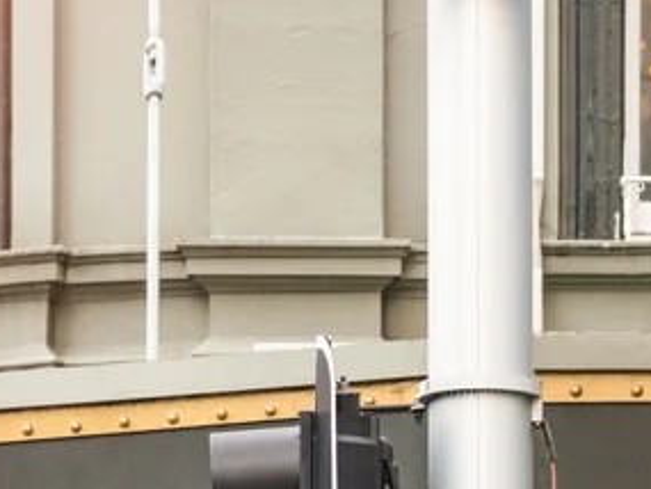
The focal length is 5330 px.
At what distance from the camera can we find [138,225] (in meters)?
16.8

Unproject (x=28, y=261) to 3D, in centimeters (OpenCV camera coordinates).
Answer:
(-93, 5, 1672)

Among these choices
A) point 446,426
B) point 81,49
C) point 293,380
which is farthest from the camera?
point 81,49

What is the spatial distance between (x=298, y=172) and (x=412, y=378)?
6.94 feet

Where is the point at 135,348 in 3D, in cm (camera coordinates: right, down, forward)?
(-59, 32, 1661)

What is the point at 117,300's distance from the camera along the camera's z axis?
16.7m

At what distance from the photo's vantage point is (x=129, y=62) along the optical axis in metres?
17.0

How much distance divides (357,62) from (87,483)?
7.17 ft

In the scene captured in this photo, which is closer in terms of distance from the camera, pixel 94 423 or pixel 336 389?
pixel 336 389

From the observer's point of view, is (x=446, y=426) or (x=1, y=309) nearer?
(x=446, y=426)

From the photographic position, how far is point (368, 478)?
1097 centimetres

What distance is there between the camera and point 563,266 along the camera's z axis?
16.2m

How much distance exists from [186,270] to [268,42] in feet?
2.64

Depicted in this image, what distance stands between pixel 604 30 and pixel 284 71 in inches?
42.0

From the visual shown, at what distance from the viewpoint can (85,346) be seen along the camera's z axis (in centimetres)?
1679

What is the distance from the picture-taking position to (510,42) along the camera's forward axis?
1113 cm

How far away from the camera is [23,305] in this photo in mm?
16799

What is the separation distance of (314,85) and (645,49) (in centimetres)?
118

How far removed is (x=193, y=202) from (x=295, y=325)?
67 cm

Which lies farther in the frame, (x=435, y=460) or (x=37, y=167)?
(x=37, y=167)

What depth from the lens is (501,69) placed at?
11077 millimetres

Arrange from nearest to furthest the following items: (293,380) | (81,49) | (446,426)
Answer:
(446,426), (293,380), (81,49)

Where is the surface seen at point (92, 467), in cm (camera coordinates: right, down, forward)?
(-65, 62, 1494)
